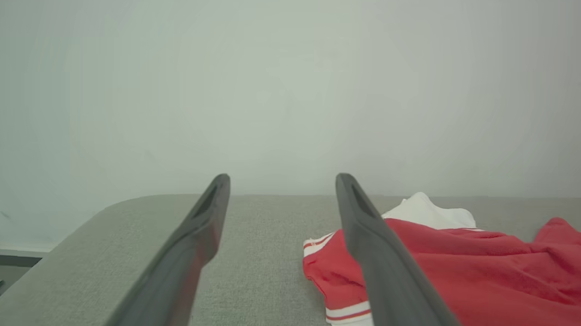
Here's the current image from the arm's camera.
Q1. Could you check if the spot at pixel 108,241 is closer to the camera than 50 cm? (yes/no)
A1. Yes

Q2. What distance separates the spot at pixel 116,80 from the camera, in cm?
A2. Around 53.2 cm.

Q3. Which one is less deep in the scene, the spot at pixel 440,19 or the spot at pixel 463,139?
A3. The spot at pixel 440,19 is closer.

Q4. I want to know how far the spot at pixel 186,163 is from the camera. Measure in cm.
A4. It's roughly 59.7 cm from the lens.

Q5. What is the distance between the camera and the spot at pixel 188,82, in cm?
A5. About 53.7 cm from the camera.

